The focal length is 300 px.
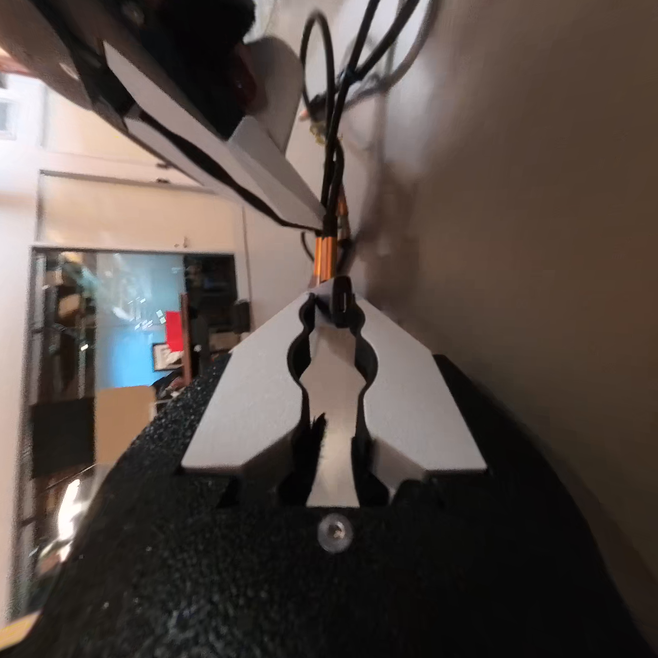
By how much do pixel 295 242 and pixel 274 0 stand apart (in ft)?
0.803

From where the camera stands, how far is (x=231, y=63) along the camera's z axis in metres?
0.111

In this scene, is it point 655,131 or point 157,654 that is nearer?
point 157,654

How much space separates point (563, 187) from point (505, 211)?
0.016 m

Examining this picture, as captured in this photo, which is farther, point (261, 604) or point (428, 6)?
point (428, 6)

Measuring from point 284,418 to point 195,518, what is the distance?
0.027 metres

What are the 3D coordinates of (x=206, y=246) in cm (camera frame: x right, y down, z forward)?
(-167.7, -111.9, 406.8)

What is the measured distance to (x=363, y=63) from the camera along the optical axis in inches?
5.46

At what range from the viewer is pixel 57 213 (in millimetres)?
3504

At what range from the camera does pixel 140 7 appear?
83 millimetres

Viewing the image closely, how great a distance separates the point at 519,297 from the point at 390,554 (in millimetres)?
75

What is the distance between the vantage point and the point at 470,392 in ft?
0.267

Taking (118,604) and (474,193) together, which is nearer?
(118,604)

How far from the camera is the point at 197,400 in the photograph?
0.079 metres

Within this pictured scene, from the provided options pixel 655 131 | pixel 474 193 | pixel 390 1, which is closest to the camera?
pixel 655 131

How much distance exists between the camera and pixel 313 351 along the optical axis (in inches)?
9.83

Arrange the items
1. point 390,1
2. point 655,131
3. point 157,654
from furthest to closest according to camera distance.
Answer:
point 390,1 → point 655,131 → point 157,654

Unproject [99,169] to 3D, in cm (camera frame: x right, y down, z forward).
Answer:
(-286.6, -198.2, 372.6)

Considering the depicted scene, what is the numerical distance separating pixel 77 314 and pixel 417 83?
14.238ft

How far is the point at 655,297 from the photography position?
6.0 centimetres

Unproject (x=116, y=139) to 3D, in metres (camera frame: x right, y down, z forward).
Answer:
(-2.763, -2.457, 3.880)

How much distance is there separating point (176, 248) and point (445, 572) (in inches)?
173.60

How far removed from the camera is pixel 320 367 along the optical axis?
0.773ft
